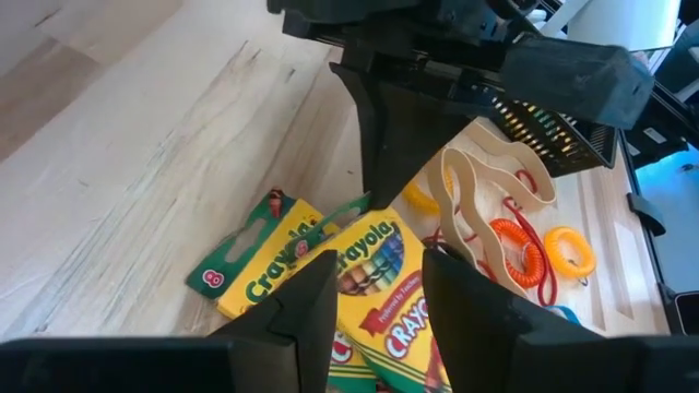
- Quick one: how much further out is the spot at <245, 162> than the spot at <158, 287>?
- approximately 4.7 centimetres
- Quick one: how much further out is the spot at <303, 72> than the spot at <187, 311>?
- approximately 10.0 centimetres
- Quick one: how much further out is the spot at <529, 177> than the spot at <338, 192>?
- approximately 10.5 centimetres
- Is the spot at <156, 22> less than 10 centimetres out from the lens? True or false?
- false
